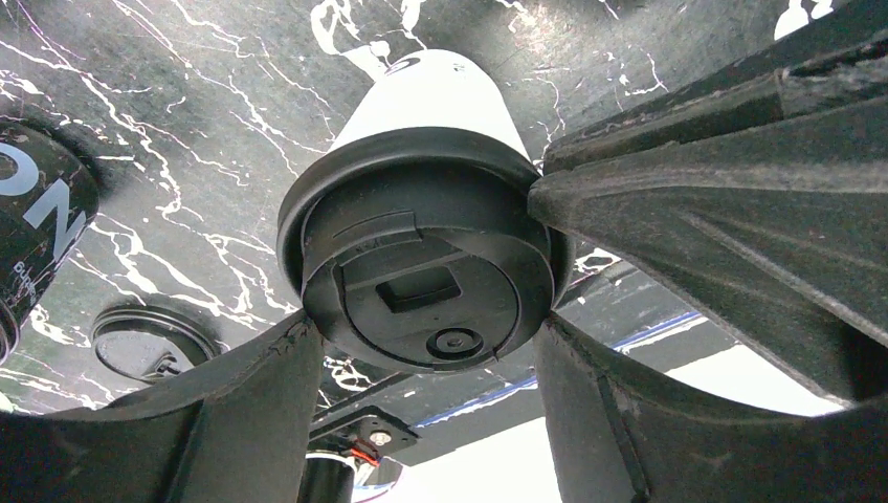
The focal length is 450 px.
A grasp on the round black lid near (423, 266) requires a jaw opening of about 66 millimeters.
The round black lid near (423, 266) lies at roughly 116 millimeters from the camera.
